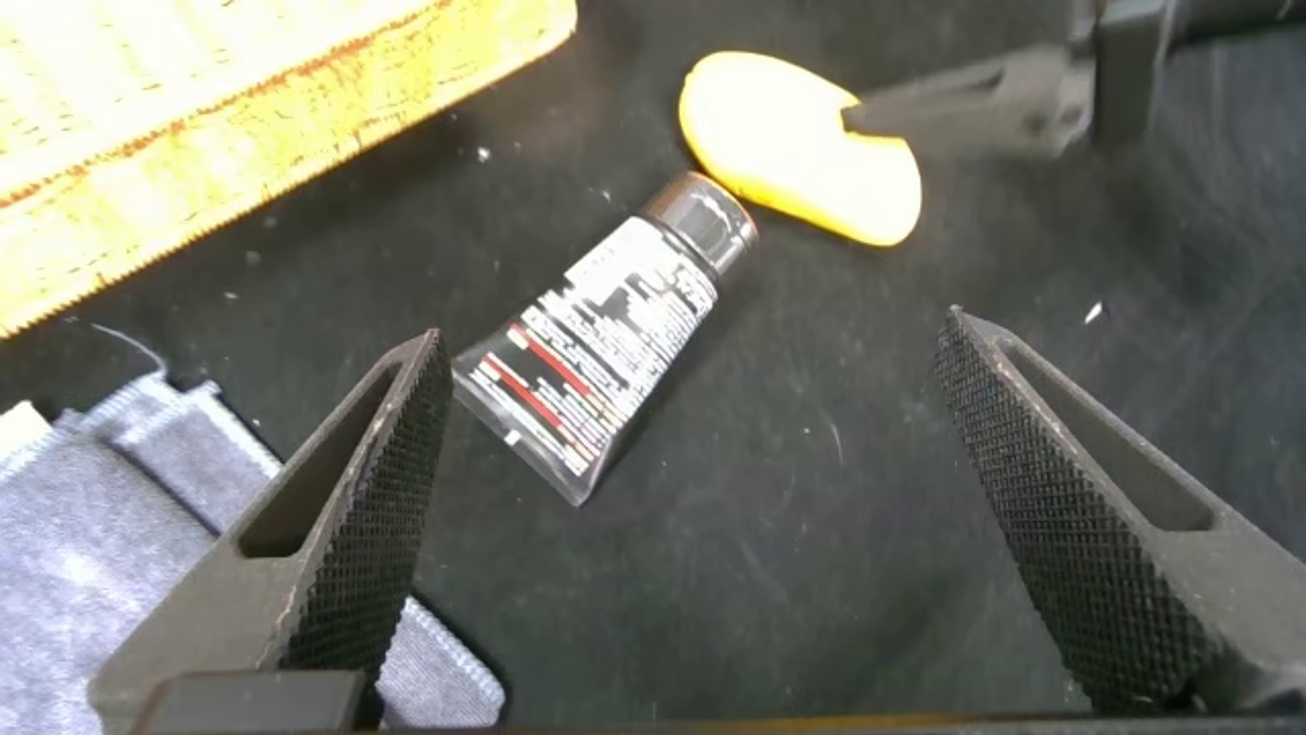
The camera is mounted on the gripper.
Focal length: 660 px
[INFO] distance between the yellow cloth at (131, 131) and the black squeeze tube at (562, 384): 15.7 centimeters.
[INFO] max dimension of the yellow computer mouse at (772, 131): 11.7 centimeters.
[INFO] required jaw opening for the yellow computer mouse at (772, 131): 6.1 centimeters.
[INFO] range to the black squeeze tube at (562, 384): 25.5 centimeters.
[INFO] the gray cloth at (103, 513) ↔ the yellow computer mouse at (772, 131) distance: 27.8 centimeters.
